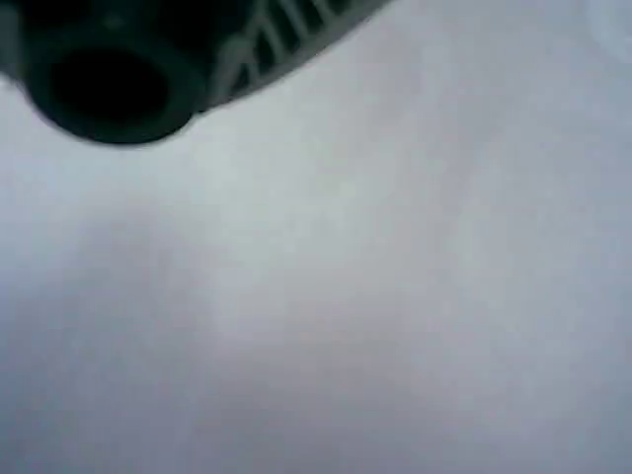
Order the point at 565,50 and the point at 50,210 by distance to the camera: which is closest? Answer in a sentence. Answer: Pretty sure it's the point at 565,50.
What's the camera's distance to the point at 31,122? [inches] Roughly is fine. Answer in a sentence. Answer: The camera is 6 inches from the point at 31,122.
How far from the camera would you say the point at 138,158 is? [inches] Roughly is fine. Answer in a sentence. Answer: I'd say 7 inches.
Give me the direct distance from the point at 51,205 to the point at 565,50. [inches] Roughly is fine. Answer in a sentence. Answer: My estimate is 8 inches.
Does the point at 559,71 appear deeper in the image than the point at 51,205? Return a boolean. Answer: false
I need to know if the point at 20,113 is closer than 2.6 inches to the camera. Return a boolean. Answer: false
